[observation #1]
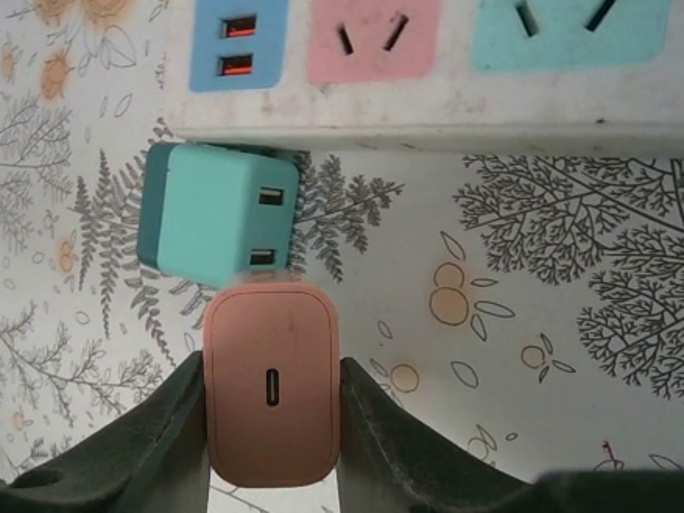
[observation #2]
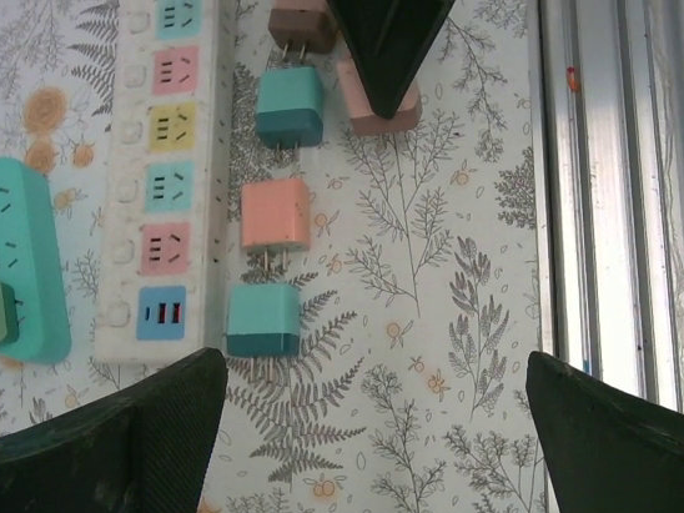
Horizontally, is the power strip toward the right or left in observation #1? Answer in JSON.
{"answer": "right"}

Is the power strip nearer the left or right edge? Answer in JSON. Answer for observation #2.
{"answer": "left"}

